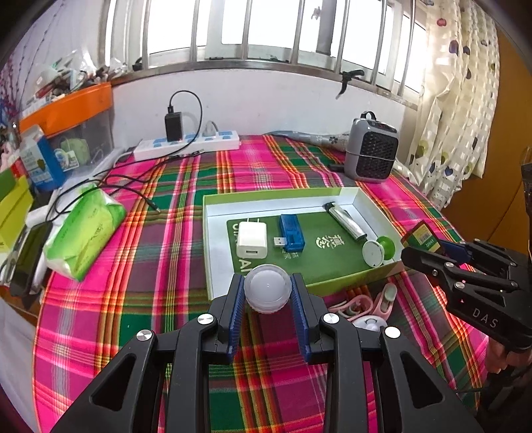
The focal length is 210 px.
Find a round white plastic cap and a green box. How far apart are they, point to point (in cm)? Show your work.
Round white plastic cap: pixel (266, 284), depth ≈ 11.2 cm
Green box: pixel (220, 208), depth ≈ 26.9 cm
Gap in the image plane ≈ 8.3 cm
Depth gap = 26.9 − 11.2 = 15.7 cm
Total distance = √(gap in the image plane² + depth gap²) = √(8.3² + 15.7²) = 17.8 cm
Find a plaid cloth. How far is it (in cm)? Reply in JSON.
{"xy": [141, 283], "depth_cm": 19.0}
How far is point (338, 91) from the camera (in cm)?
49.3
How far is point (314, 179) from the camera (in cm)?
36.9
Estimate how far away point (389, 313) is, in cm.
16.6
